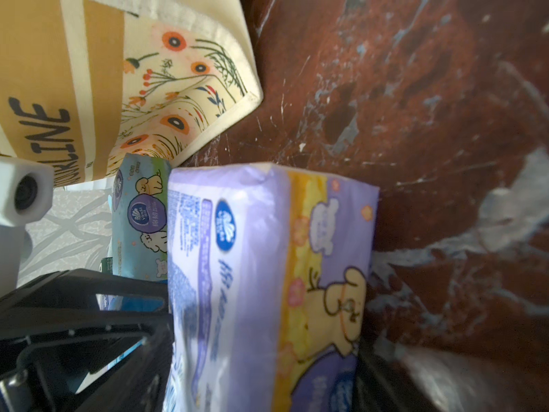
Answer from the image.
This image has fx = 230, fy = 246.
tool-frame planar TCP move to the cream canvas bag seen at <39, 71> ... Left 124 millimeters; up 94 millimeters
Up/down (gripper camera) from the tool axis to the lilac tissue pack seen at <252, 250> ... Up
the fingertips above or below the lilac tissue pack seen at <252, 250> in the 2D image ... Below
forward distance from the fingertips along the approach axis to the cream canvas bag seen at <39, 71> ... 87 millimeters
